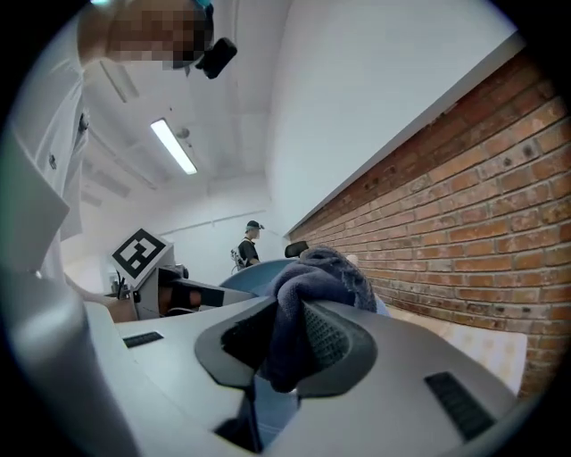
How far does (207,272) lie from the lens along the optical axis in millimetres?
2785

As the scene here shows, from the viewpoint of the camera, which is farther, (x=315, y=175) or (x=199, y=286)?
(x=315, y=175)

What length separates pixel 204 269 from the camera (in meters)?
2.786

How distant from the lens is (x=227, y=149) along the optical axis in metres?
2.392

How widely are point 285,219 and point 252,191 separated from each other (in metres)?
1.513

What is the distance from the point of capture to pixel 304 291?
0.096 meters

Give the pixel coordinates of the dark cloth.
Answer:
(315,273)

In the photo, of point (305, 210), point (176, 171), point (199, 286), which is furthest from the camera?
point (176, 171)

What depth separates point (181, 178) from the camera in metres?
2.919

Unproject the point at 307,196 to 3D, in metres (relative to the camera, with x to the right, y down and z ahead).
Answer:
(0.194, -0.322, 1.270)

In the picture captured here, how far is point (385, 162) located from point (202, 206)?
3580 mm

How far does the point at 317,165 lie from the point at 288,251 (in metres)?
1.163

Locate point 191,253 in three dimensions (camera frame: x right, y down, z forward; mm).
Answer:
(-2270, 562, 2785)

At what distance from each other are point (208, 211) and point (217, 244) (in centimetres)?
82.7

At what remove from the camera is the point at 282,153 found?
5.510 ft

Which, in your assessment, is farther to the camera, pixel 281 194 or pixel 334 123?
pixel 281 194

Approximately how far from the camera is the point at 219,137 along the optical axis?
204.6 centimetres

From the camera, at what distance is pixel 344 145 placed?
62.5 cm
